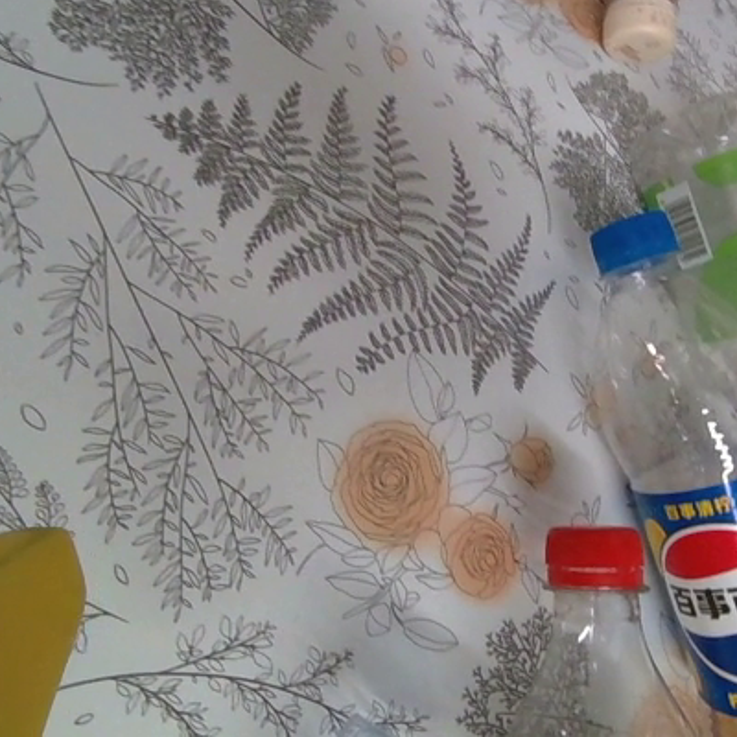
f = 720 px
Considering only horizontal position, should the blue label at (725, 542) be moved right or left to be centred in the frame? Left.
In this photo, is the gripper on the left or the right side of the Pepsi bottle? Left.
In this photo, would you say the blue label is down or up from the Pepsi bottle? Down.
